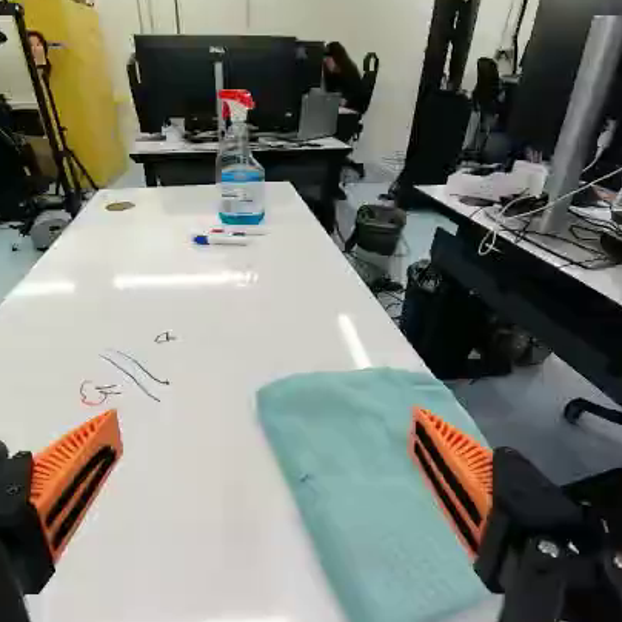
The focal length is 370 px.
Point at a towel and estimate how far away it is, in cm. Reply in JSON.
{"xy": [362, 508], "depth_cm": 29.1}
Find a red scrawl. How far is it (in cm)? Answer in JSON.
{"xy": [97, 393], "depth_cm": 42.4}
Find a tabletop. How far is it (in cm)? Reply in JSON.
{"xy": [154, 508], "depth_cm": 31.0}
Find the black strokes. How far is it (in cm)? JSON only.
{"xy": [134, 374], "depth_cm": 45.1}
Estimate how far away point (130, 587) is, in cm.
26.1
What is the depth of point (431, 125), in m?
2.969
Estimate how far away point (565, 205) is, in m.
0.756
